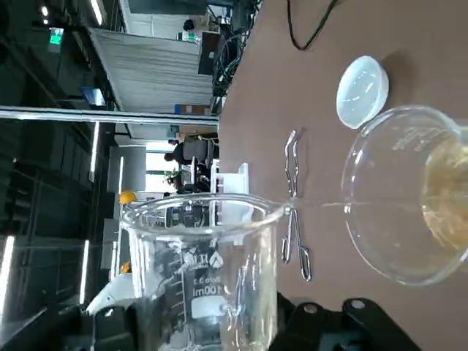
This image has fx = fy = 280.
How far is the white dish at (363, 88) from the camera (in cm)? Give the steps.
Real span ~ 6.3 cm
Opposite edges: (346, 124), (377, 62)
Span in pixels = sqrt((377 - 346)**2 + (124 - 62)**2) = 69 px
Distance from the camera = focal length * real span / span in pixels = 280 * 6.3 / 69 = 25.6 cm
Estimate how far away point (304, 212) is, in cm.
43.3
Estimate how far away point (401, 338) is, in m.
0.08
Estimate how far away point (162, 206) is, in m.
0.13
